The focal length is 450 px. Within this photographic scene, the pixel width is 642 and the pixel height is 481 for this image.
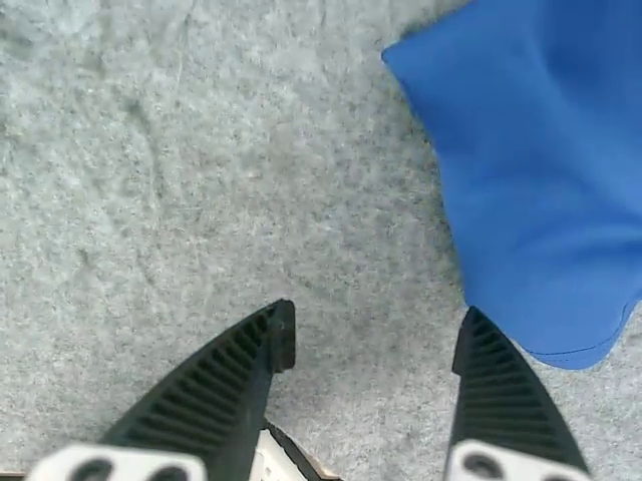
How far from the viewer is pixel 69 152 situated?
0.202 m

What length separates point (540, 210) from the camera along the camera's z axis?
18.5 centimetres

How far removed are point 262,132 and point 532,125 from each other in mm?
110

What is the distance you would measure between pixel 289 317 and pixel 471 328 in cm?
4.9

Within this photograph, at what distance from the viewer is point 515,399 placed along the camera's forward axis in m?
0.091

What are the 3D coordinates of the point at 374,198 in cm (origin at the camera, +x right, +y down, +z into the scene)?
(2.0, -2.0, 21.1)

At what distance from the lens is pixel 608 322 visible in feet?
0.672

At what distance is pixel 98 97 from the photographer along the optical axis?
193 millimetres

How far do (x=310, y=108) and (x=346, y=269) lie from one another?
0.079 meters

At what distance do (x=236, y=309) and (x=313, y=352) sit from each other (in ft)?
0.156

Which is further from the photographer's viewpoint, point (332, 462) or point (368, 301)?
point (332, 462)

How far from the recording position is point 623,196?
18.3 cm

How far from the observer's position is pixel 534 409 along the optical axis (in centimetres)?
8.8

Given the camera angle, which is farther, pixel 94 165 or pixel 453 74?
pixel 94 165

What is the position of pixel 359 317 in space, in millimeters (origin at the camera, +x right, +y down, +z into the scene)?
(15, 40, 235)

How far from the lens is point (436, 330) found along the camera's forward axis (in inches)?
9.39

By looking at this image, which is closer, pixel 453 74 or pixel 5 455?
pixel 453 74

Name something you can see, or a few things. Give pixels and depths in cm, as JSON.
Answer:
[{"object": "blue shirt", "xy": [541, 170], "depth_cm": 17.8}]
